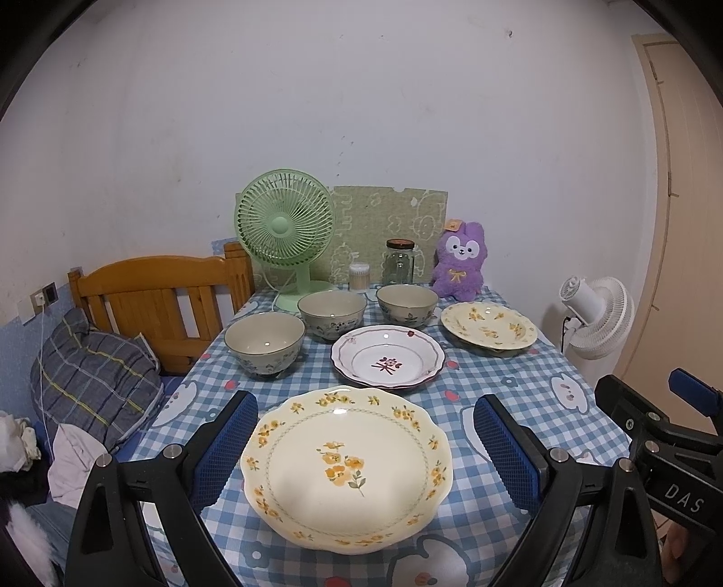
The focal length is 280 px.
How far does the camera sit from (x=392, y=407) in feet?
1.072

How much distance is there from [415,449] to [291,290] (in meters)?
0.529

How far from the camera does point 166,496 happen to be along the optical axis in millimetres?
46

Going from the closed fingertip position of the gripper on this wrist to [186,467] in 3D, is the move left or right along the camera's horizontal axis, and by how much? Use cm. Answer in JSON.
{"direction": "left", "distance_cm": 5.3}

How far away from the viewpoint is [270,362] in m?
0.365

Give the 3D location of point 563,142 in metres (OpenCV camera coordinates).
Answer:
(0.661, -0.576, 0.607)

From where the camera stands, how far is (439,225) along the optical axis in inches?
29.15

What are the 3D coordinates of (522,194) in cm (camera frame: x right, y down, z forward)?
(48.5, -37.2, 69.6)

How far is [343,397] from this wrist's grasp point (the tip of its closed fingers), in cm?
22.3

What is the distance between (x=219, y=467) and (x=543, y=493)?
0.336 feet

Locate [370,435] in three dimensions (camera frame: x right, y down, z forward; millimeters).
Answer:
(7, 142, 307)

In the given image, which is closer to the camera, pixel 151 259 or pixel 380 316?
pixel 380 316

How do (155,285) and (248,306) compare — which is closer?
(248,306)

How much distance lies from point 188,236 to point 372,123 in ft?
2.099

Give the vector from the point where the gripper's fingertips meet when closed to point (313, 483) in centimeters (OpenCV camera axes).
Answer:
(-5.3, 13.8, 11.5)

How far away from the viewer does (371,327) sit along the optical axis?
0.505 m

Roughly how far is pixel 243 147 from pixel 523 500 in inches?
33.84

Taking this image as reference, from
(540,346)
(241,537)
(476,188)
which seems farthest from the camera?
(476,188)

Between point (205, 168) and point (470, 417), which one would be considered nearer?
point (470, 417)

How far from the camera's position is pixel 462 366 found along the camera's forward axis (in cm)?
44.5

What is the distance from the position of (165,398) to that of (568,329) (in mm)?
1332

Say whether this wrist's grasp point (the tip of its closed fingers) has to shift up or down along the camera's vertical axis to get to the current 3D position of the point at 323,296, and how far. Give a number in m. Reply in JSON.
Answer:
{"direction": "up", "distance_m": 0.073}

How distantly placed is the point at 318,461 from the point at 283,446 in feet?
0.143

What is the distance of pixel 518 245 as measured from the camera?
0.765 meters

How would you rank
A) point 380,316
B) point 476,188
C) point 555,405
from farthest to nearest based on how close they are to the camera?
point 476,188
point 380,316
point 555,405

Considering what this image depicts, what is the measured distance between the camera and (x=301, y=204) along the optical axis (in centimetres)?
49.9

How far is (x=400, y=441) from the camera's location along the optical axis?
0.967 feet
